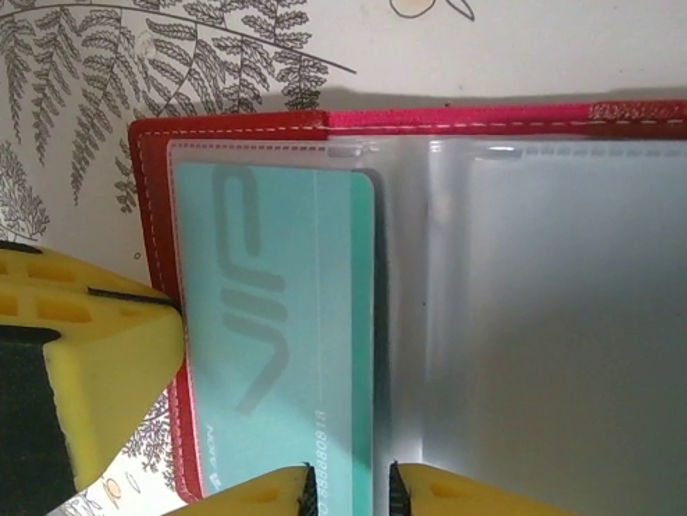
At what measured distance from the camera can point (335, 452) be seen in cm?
10.7

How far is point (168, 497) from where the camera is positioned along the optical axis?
0.17m

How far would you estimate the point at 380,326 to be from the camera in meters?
0.10

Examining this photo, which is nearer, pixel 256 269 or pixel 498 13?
pixel 498 13

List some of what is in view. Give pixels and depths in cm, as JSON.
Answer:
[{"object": "teal card", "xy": [281, 367], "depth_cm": 11.1}]

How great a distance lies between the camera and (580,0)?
0.08m

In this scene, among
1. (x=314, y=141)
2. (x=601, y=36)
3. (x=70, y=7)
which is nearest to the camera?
(x=601, y=36)

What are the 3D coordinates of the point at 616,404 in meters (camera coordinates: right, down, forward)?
(0.041, 0.022, 0.080)

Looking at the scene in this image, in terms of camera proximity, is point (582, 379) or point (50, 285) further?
point (50, 285)

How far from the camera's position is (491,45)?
84 mm

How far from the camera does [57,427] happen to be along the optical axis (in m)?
0.10

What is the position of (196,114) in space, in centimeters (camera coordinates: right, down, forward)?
(-3.3, -3.2, 12.2)

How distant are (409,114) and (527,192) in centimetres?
2.4

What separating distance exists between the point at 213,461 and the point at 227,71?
9.2cm

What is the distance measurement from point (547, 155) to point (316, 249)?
0.139 feet

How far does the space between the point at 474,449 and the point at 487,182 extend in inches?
1.84

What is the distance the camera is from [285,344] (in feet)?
0.36

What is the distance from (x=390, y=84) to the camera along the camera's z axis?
95 mm
